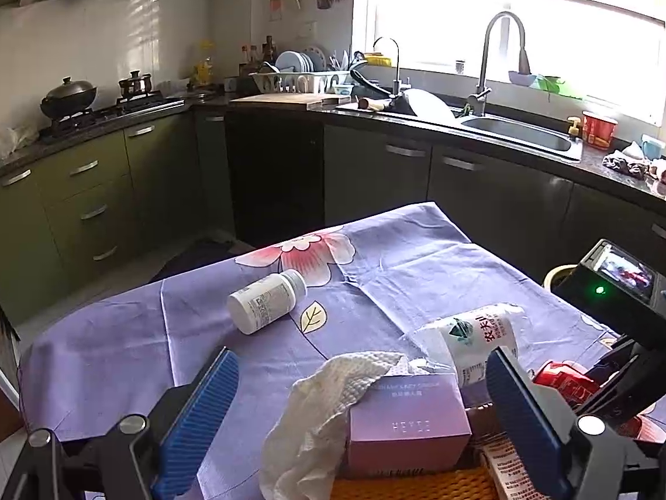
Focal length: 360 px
1. Measure longest side of the white bottle at (268, 298).
About 91 millimetres
2. How wide do my fingers need to spread to hold the white bottle at (268, 298)?
About 44 millimetres
3. What's the length of the vector from the pink box at (408, 423) to the white bottle at (268, 298)?
About 213 millimetres
4. Distance from camera: which is greater, the white bottle at (268, 298) or the pink box?
The white bottle
